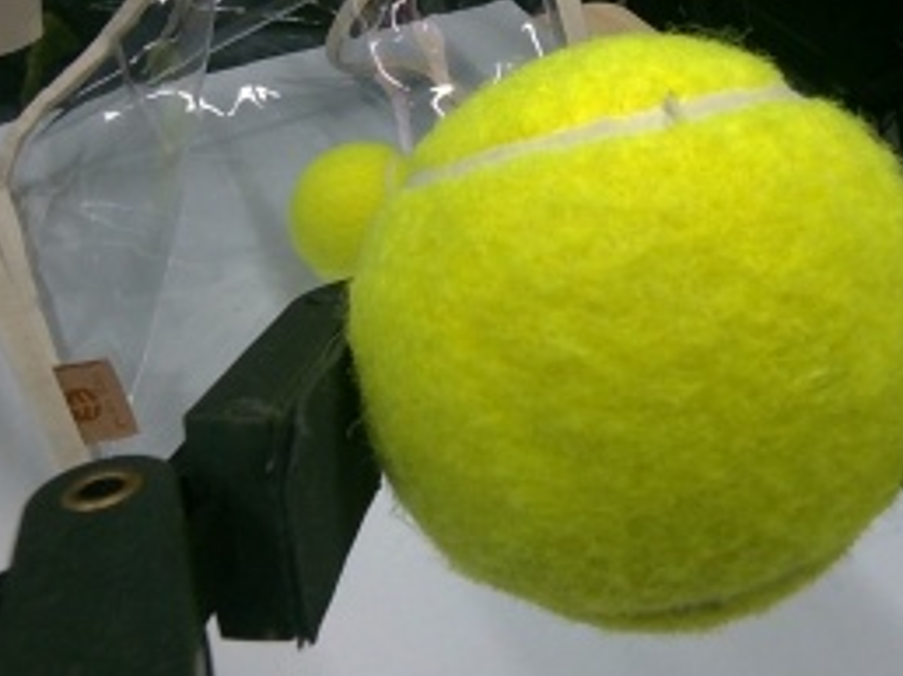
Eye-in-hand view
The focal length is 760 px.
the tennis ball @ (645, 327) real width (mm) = 57
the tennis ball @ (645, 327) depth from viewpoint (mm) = 63
